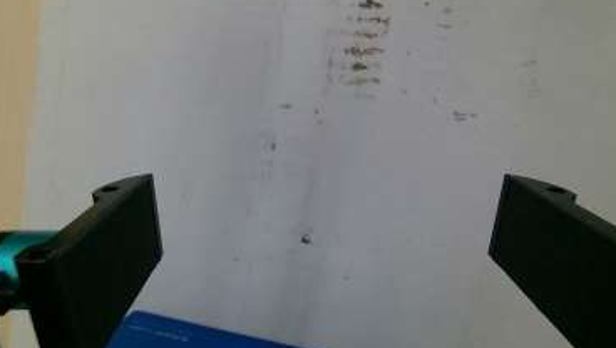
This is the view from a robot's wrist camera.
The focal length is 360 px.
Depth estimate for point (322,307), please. about 28.0 cm
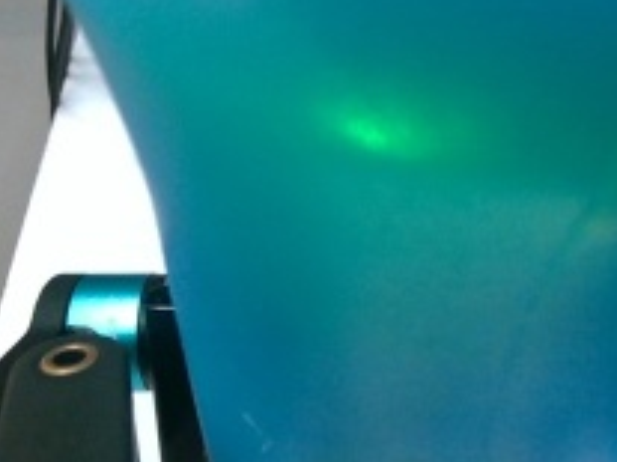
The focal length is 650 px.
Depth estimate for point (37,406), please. about 6.4 cm
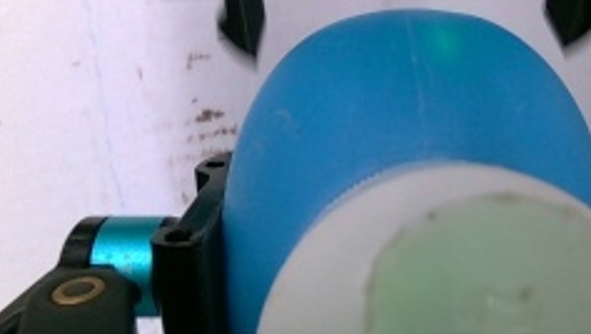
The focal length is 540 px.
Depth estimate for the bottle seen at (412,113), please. about 7.8 cm
